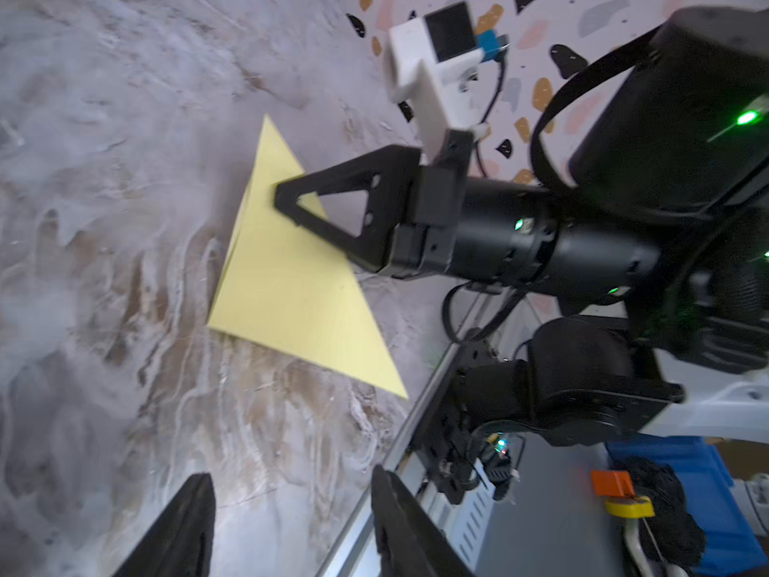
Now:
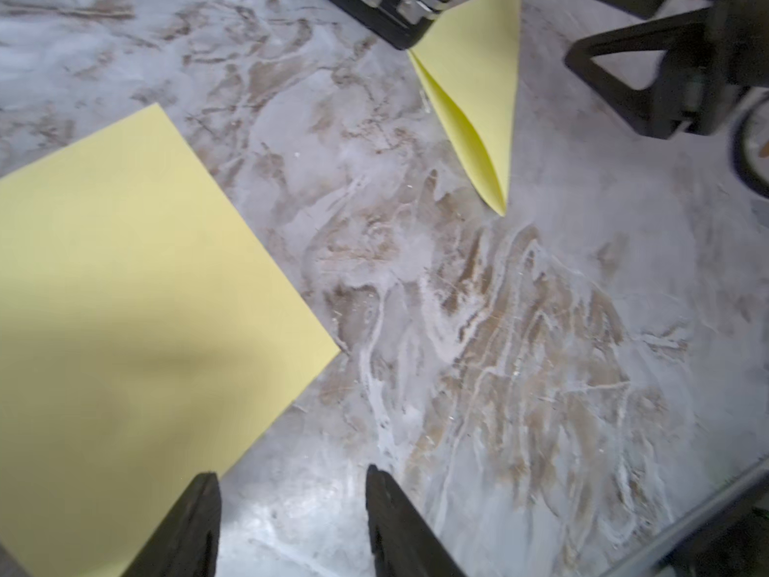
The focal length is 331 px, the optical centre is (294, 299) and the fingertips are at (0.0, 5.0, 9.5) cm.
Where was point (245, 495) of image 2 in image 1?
out of view
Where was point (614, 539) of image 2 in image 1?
[361, 466]
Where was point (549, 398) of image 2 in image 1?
[267, 383]
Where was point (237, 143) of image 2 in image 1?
out of view
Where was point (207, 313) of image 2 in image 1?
out of view
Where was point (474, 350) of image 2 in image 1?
[163, 385]
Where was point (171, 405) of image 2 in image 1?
out of view
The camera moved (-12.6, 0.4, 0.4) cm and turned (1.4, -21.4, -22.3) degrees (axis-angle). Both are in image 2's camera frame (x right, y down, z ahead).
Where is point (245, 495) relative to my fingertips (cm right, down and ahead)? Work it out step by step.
Same point in image 1: out of view, so can't triangulate
Depth by eye ~ 14.4 cm
Right of the camera ~ -2.1 cm
Down from the camera ~ 8.0 cm
From the fingertips = (right, down, depth) - fingertips = (-2.1, 8.0, 14.4) - (0.0, 5.0, 9.5) = (-2.1, 3.0, 4.9) cm
Between the fingers? no
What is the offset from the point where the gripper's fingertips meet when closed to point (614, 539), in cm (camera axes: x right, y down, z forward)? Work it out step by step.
Same point in image 1: (361, 466)
Lens distortion: small
With the camera's turn undone = (361, 466) rotated by (-1.4, 21.4, 22.3) degrees = (420, 537)
Disparity in x = 420 - 614 = -194 px
Pixels from centre = 420 - 294 = 126 px
Depth = (focal length * move right - pixels from centre * move ahead) / disparity = (331 * (-12.6) - 126 * 0.4) / (-194) = (-4170.6 - 50.4) / (-194) = -4221 / (-194) = 21.8 cm
Right of the camera ~ 21.2 cm
Down from the camera ~ 14.8 cm
From the fingertips = (right, down, depth) - fingertips = (21.2, 14.8, 21.8) - (0.0, 5.0, 9.5) = (21.2, 9.8, 12.3) cm
Between the fingers? no
